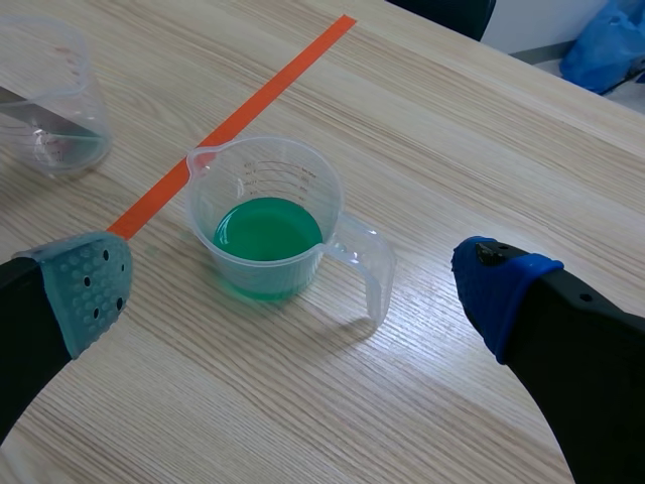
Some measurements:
What is the depth value of the point at (x=22, y=297)?
A. 3.6 centimetres B. 16.5 centimetres C. 7.7 centimetres
C
How far does the point at (x=20, y=380) lie from the point of view of this shot?
A. 8.0 centimetres B. 4.0 centimetres
A
Say the depth of the point at (x=517, y=91).
A. 15.5 centimetres B. 44.1 centimetres C. 26.2 centimetres D. 74.2 centimetres
B
